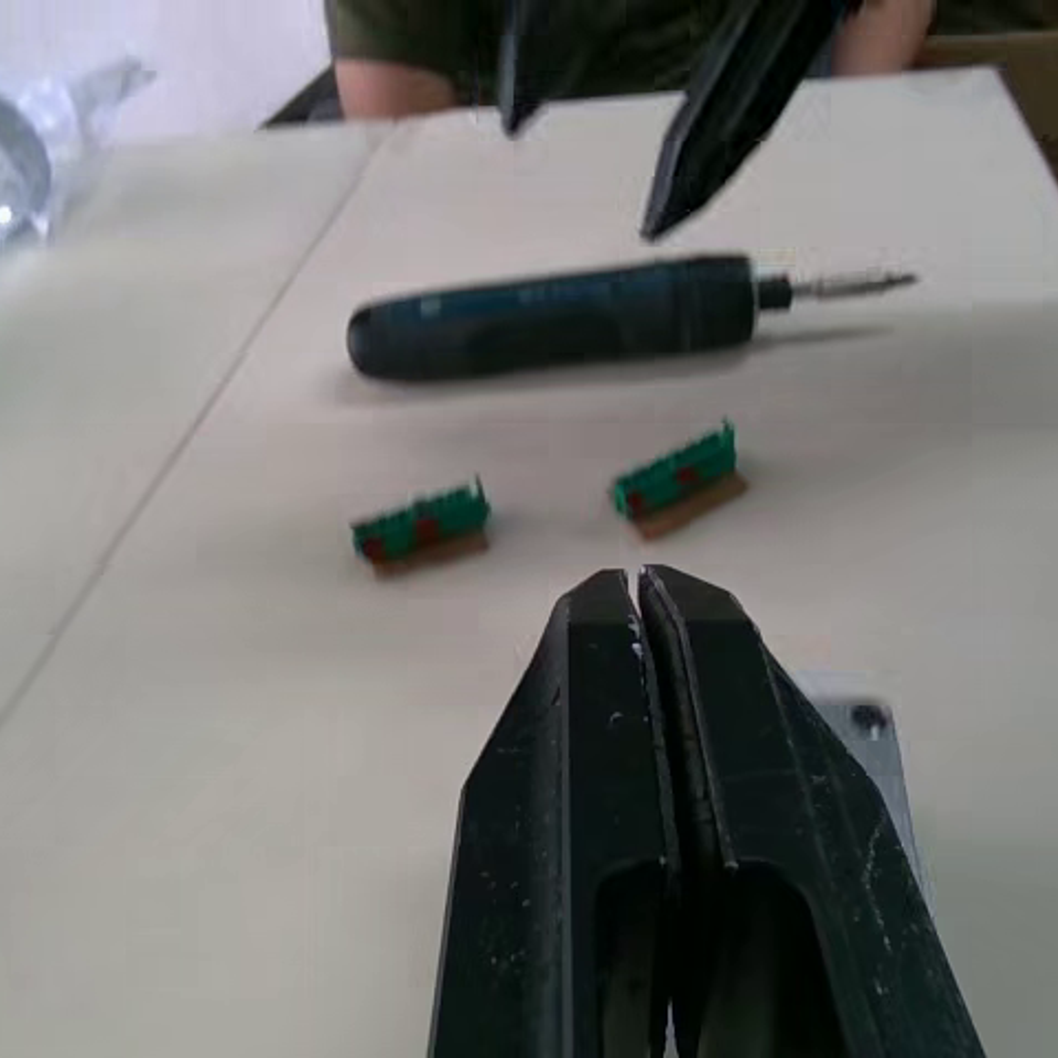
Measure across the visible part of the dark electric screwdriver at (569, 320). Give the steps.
Real size ≈ 24.8 cm
Edge pixels: (349, 350), (912, 275)
Apparent size = √((912 - 349)² + (350 - 275)²) = 568 px
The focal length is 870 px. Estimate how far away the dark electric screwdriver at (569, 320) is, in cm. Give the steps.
Depth = focal length × real size / apparent size = 870 × 24.8 / 568 = 38.0 cm
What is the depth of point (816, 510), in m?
0.298
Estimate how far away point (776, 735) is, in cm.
6.5
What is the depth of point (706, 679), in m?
0.069
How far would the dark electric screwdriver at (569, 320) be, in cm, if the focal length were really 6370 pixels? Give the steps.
Depth = focal length × real size / apparent size = 6370 × 24.8 / 568 = 278.1 cm
